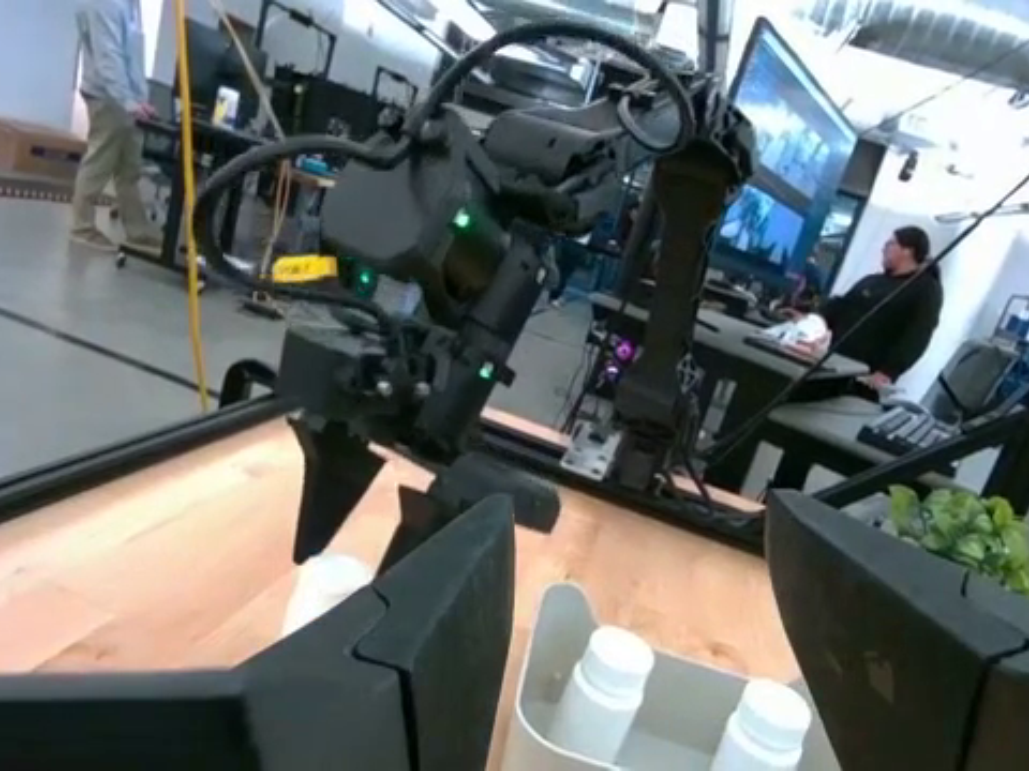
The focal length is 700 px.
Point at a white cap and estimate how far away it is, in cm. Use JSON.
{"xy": [616, 662], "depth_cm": 36.2}
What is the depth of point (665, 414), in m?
0.75
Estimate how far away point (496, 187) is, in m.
0.34
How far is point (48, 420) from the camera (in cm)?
224.6
